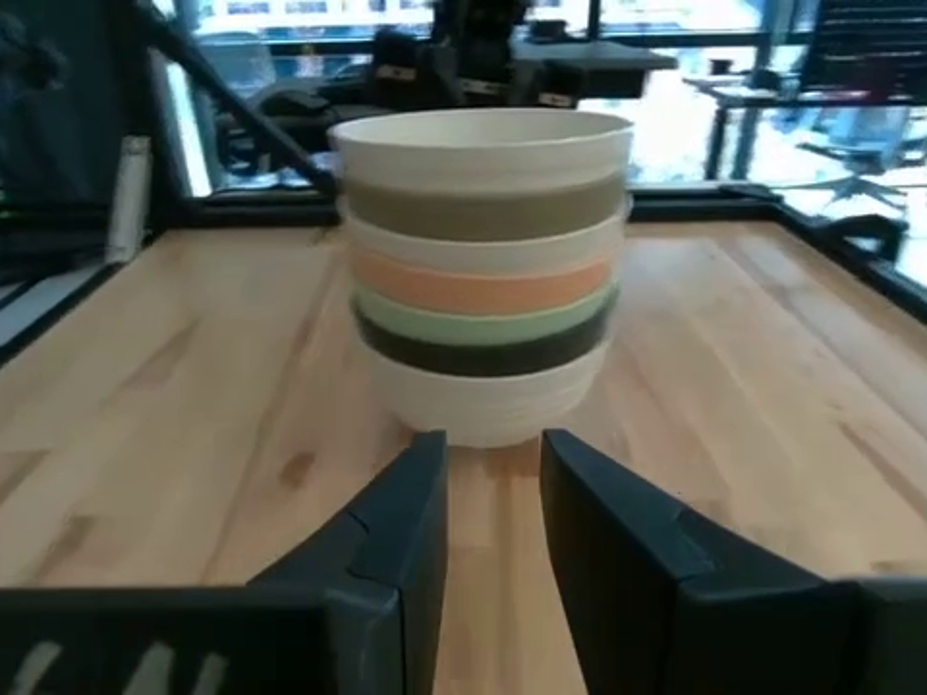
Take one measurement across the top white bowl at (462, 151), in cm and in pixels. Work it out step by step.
Actual size ≈ 13.2 cm
Edge pixels: (338, 152), (628, 152)
Size in the image = 628 − 338 = 290 px
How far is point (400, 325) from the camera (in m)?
0.32
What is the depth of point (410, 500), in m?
0.08
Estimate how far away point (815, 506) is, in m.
0.33
